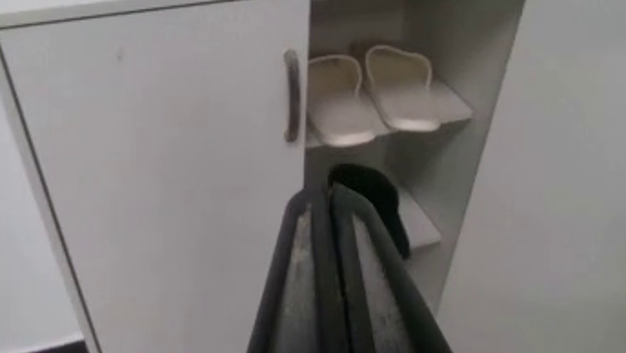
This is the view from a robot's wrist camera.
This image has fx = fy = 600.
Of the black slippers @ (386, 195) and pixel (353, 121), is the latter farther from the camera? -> No
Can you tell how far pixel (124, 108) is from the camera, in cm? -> ~44.3 centimeters
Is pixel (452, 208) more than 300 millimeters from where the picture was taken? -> Yes
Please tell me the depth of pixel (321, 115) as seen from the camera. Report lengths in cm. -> ~63.3 centimeters
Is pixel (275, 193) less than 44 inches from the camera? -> Yes
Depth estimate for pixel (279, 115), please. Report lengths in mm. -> ~503 millimeters
